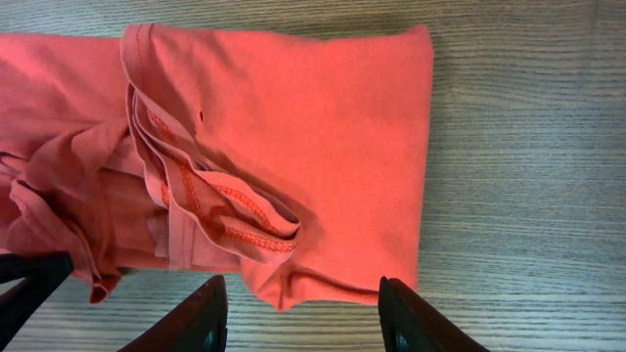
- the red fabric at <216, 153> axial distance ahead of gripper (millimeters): 98
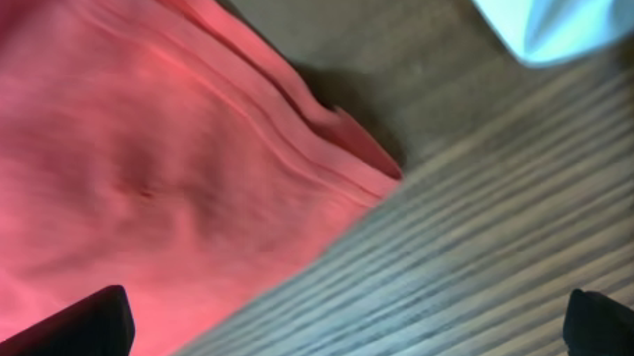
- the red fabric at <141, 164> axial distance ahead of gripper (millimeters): 79
